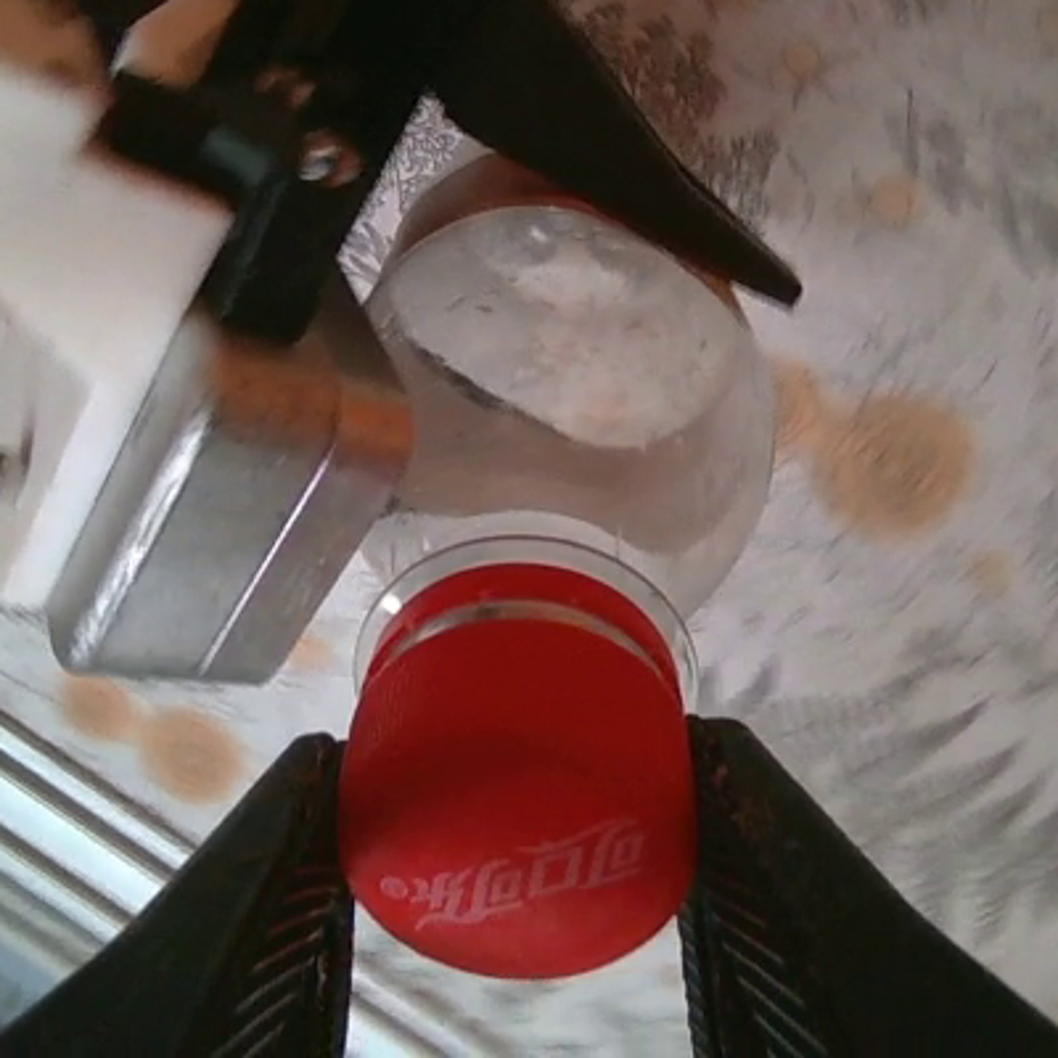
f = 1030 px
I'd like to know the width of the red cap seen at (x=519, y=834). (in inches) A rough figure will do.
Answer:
Roughly 1 in.
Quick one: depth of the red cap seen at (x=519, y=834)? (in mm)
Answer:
The red cap seen at (x=519, y=834) sits about 82 mm away.
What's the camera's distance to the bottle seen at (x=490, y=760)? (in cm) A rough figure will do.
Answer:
Its depth is about 8 cm.
